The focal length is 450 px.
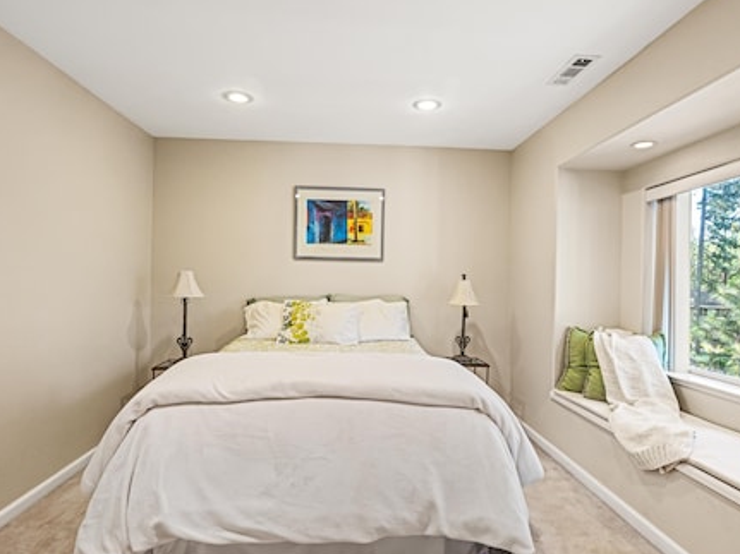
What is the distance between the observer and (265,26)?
210 centimetres

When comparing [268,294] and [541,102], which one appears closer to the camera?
[541,102]

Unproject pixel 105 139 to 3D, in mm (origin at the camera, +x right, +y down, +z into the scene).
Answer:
(-1776, -924, 3074)

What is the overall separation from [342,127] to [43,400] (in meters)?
2.59

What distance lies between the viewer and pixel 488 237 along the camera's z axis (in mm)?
3992

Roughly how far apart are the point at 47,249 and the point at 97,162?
76 cm

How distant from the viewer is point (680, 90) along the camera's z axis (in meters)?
1.96

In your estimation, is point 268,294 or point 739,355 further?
point 268,294

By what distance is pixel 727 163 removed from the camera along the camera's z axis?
238cm

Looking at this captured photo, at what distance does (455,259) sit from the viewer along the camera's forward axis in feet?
13.1

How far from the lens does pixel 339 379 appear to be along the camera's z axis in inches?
74.2

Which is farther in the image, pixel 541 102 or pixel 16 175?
pixel 541 102

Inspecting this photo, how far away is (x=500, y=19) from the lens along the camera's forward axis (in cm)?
200

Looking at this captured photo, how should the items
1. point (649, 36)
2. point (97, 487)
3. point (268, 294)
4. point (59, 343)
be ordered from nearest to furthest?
point (97, 487) < point (649, 36) < point (59, 343) < point (268, 294)

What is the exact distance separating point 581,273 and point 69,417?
134 inches

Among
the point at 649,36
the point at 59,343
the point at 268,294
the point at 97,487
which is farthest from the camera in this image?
the point at 268,294

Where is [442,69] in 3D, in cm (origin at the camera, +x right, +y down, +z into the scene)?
(40, -115, 249)

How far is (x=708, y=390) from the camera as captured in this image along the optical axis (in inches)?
94.6

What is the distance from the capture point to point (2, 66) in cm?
216

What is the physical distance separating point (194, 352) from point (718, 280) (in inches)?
148

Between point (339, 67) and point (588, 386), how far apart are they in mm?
2450

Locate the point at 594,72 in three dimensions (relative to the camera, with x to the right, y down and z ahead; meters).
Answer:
(1.25, -1.13, 2.48)

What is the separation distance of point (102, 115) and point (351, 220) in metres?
1.93
